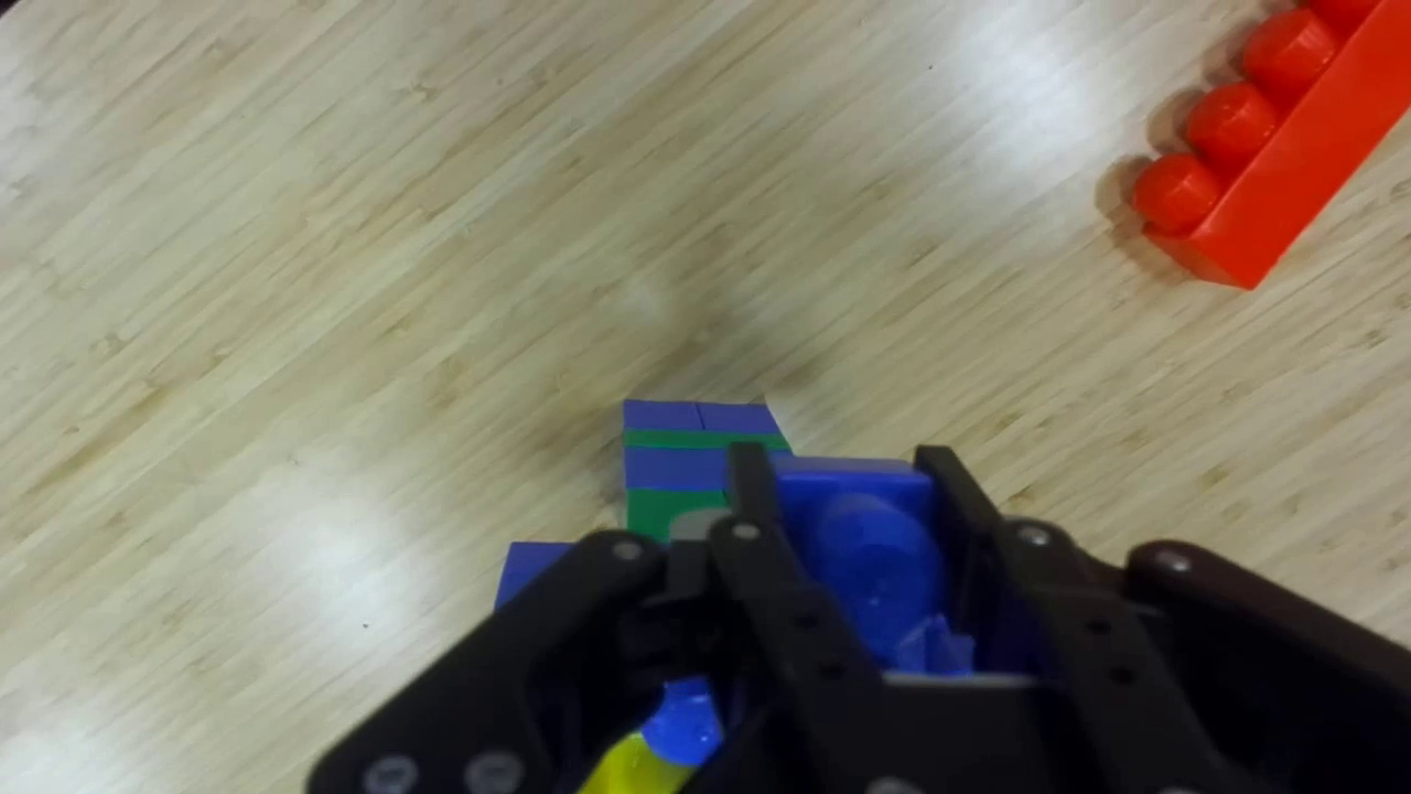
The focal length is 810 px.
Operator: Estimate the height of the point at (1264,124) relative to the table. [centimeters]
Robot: Roughly 2.9 centimeters
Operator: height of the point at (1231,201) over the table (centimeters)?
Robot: Roughly 3.2 centimeters
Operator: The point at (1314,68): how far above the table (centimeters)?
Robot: Roughly 2.9 centimeters
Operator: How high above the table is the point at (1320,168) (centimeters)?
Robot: Roughly 3.4 centimeters
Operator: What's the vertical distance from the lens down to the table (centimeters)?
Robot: Roughly 33.3 centimeters
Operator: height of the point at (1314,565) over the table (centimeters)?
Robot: Roughly 0.0 centimeters
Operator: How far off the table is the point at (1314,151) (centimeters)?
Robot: Roughly 3.4 centimeters
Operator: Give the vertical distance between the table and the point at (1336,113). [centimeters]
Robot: Roughly 3.4 centimeters
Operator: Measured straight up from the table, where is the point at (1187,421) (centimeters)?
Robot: Roughly 0.0 centimeters
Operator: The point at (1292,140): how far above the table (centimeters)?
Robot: Roughly 3.3 centimeters
